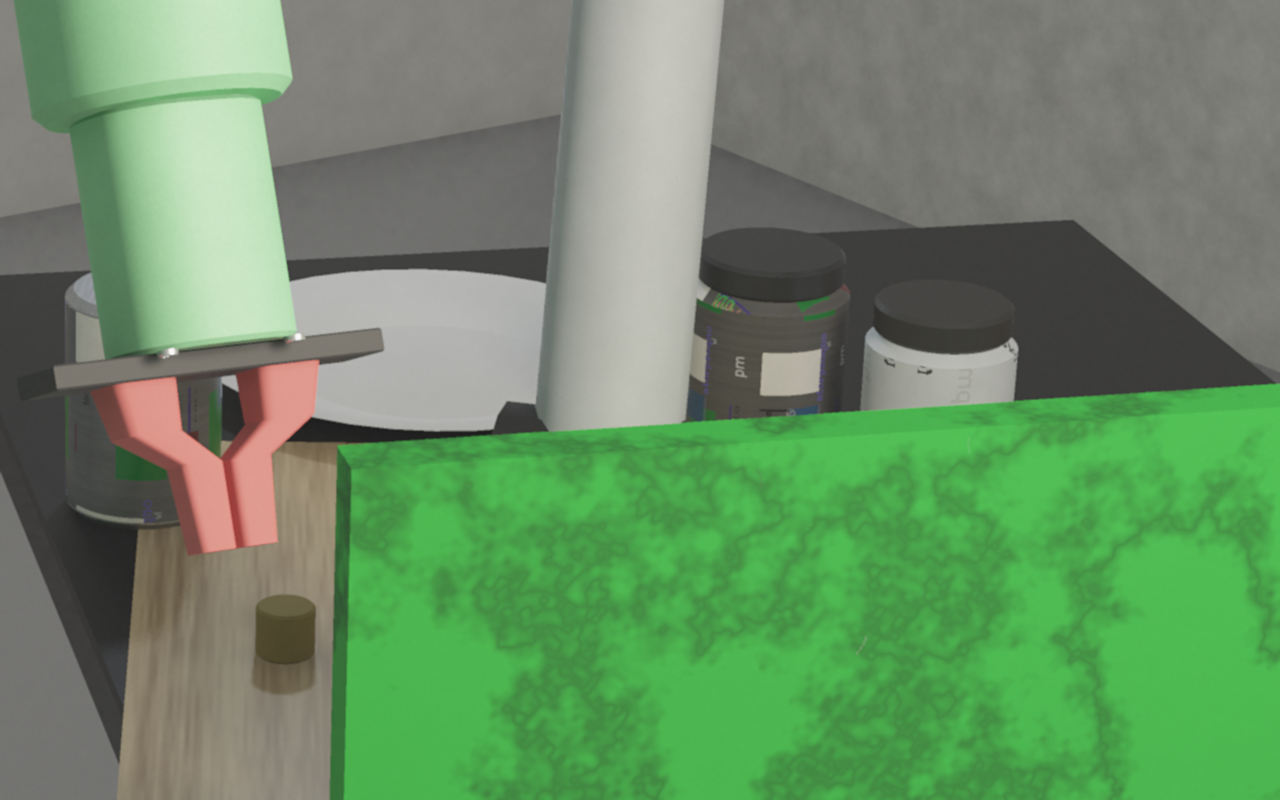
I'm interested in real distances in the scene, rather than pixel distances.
* **Euclidean distance point (362,279) to point (107,234):** 1.3m
* **range to the cylinder at (285,629):** 1.8m
* **farthest of point (362,279) and point (92,430):** point (362,279)
* **point-to-point distance the cylinder at (285,629)–point (805,389):** 0.3m
* **lens-to-point (899,15) distance:** 5.1m
* **point (719,408) camera range:** 1.9m
